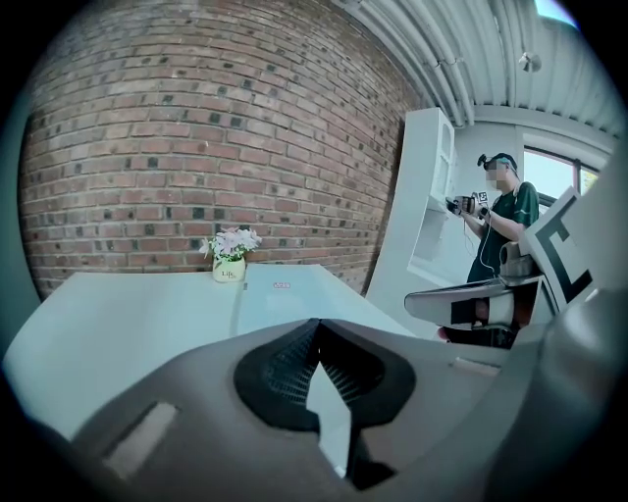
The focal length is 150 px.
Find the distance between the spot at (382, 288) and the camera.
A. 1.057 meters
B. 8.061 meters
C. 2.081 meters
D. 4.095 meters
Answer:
A.
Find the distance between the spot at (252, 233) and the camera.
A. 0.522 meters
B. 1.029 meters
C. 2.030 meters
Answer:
A.
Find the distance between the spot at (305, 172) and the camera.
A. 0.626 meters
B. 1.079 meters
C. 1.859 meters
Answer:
A.
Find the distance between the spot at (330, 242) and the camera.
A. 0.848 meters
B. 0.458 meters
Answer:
A.
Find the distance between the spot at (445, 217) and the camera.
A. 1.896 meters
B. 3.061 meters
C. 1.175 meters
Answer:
C.
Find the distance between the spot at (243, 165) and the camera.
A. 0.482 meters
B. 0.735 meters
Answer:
A.
